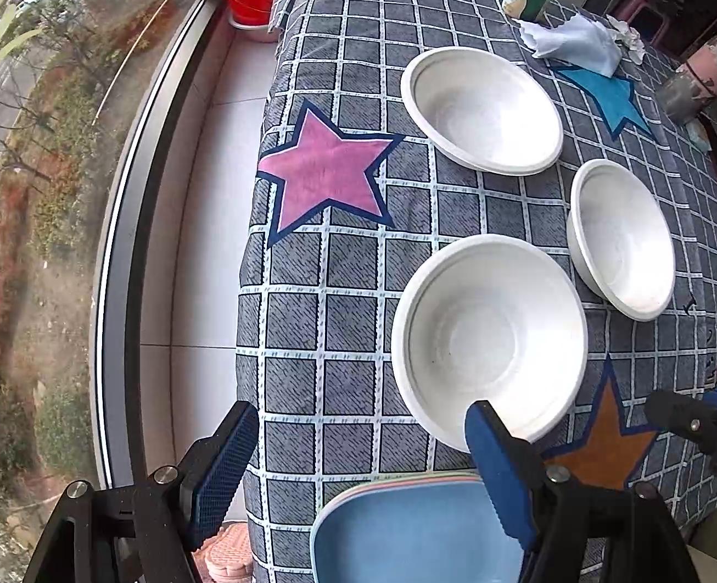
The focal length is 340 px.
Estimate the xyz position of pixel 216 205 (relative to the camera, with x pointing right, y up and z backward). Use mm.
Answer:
(-365, 227, -801)

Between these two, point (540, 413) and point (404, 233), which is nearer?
point (540, 413)

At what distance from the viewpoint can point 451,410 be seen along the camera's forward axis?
0.21m

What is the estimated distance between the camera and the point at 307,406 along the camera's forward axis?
0.21 meters

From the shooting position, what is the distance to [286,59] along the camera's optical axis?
26.3cm

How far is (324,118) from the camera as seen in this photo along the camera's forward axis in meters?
0.25

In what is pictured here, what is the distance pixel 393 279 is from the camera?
0.23 metres

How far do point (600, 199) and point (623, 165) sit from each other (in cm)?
9.6

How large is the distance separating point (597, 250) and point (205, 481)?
319 mm

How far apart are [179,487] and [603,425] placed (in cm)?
30.7

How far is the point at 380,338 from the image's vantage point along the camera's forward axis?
0.23 metres

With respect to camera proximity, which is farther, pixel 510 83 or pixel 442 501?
pixel 510 83

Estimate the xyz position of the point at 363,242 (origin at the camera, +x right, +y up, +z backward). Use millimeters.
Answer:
(3, 34, -234)

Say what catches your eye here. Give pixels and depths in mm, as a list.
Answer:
- bench (292,328): 222 mm
- pink star (326,168): 241 mm

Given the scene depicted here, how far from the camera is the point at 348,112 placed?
0.25 m

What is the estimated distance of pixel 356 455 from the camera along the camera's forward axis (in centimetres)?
21.0

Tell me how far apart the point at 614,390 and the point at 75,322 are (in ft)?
3.30
